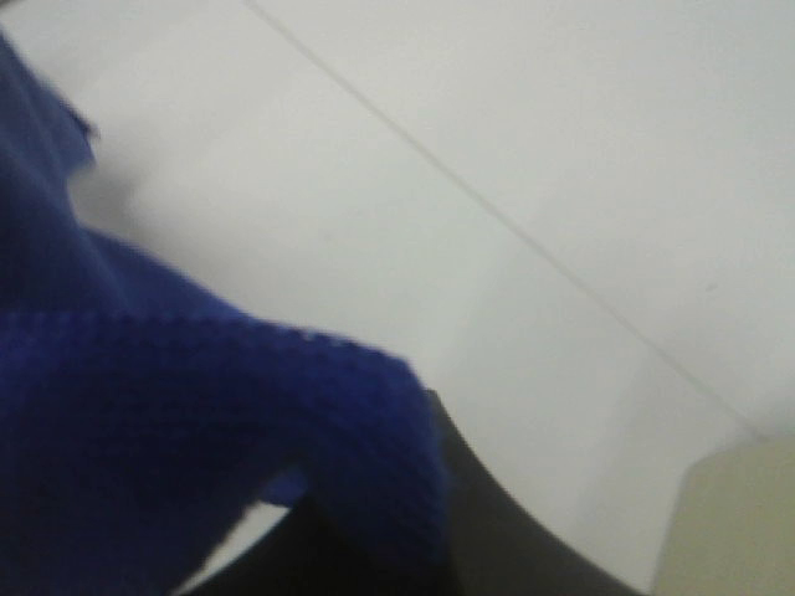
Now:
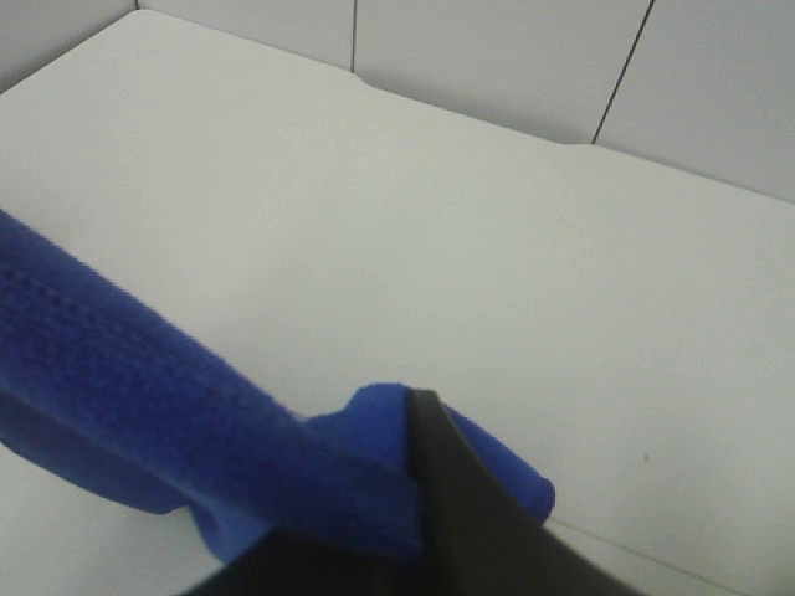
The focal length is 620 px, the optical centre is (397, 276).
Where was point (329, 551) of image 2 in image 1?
on the gripper
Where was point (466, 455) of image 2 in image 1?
on the gripper
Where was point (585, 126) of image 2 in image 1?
out of view
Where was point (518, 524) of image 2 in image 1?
on the gripper
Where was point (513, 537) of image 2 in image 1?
on the gripper
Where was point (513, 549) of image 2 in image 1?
on the gripper
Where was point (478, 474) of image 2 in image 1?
on the gripper
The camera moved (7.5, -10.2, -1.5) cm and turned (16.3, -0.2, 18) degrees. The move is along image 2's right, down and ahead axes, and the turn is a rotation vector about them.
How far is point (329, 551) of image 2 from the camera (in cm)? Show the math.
In image 1: it moves with the camera, so can't triangulate
Depth: about 6.8 cm
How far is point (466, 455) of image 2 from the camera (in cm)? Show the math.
In image 1: it moves with the camera, so can't triangulate
Depth: about 9.2 cm
